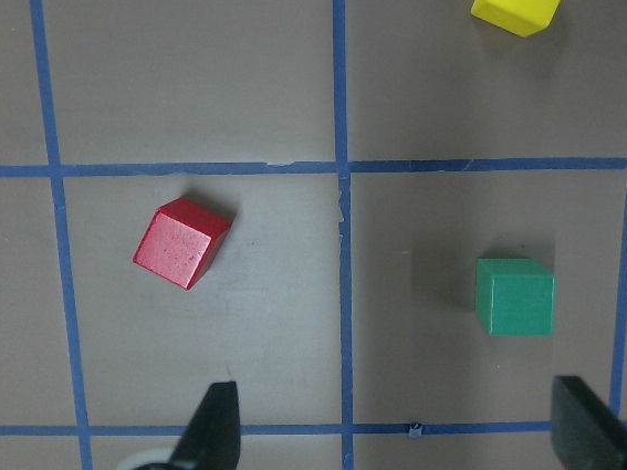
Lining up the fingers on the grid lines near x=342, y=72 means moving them 2.2 cm to the left and 13.6 cm up.
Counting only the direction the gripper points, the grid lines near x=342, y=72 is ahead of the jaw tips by 26.8 cm.
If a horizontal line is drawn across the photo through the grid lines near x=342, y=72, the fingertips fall below it.
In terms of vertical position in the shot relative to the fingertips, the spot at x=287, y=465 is further down.
